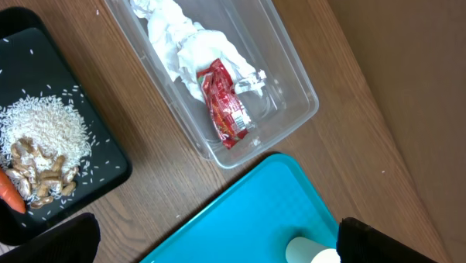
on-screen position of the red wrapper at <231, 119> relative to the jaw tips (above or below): above
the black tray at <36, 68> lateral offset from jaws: left by 263 mm
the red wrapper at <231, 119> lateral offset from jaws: right by 18 mm
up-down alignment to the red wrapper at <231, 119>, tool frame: down by 76 mm
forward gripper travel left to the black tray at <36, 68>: 294 mm
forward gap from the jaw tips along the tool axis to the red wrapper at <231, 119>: 299 mm
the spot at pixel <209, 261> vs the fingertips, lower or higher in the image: lower
